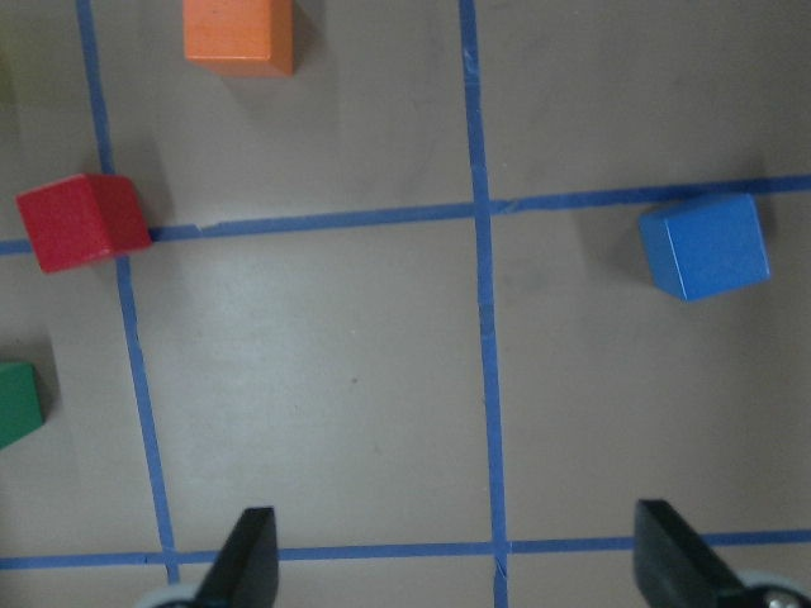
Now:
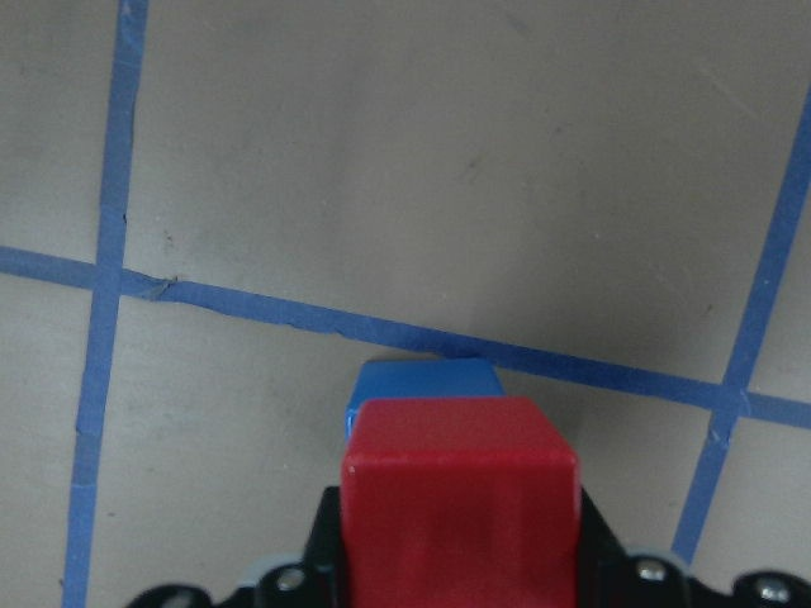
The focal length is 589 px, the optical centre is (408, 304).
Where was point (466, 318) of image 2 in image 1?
[694, 172]
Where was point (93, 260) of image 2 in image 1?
[471, 199]
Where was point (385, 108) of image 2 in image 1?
[621, 65]
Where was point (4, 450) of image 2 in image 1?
[437, 327]
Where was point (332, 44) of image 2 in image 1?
[584, 39]
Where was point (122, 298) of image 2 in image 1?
[491, 217]
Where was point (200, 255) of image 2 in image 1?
[532, 179]
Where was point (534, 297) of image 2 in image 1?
[731, 148]
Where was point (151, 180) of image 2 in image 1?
[497, 144]
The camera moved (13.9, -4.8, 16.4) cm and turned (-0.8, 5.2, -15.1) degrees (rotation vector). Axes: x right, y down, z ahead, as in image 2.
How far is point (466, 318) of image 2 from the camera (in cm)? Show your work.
In image 1: (694, 172)
Lens distortion: small
With the camera's turn undone = (694, 172) rotated by (0.8, -5.2, 15.1) degrees = (656, 238)
Parallax in x = 656 - 466 = 190 px
Pixels from centre = 656 - 408 = 248 px
Depth = (focal length * move right - pixels from centre * move ahead) / parallax = (589 * 13.9 - 248 * 16.4) / 190 = (8187.1 - 4067.2) / 190 = 4119.9 / 190 = 21.7 cm
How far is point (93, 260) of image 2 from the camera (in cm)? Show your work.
In image 1: (471, 199)
Lens distortion: small
With the camera's turn undone = (471, 199) rotated by (0.8, -5.2, 15.1) degrees = (444, 204)
Parallax in x = 444 - 93 = 351 px
Pixels from centre = 444 - 408 = 36 px
Depth = (focal length * move right - pixels from centre * move ahead) / parallax = (589 * 13.9 - 36 * 16.4) / 351 = (8187.1 - 590.4) / 351 = 7596.7 / 351 = 21.6 cm
